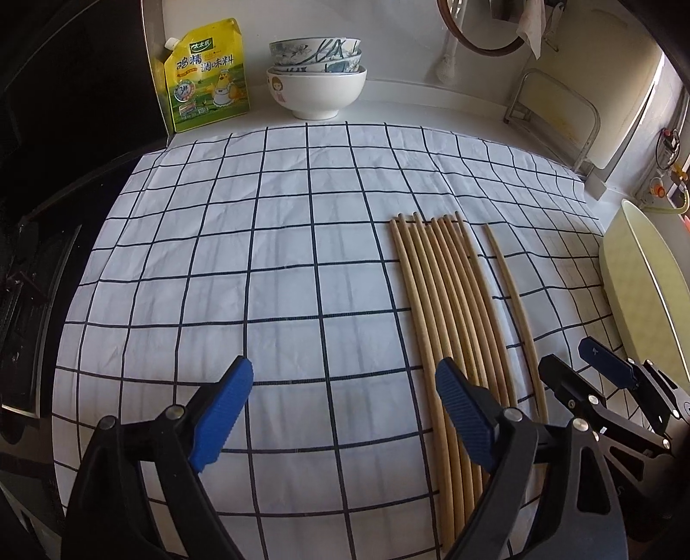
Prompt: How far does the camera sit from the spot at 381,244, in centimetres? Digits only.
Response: 19.5

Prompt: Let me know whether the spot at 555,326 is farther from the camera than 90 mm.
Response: yes

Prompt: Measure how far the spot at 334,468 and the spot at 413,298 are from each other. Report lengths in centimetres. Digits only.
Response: 11.5

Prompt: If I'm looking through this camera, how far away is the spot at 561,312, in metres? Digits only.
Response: 0.171

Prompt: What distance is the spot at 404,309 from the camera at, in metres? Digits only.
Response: 0.168

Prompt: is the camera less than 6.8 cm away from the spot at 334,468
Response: no

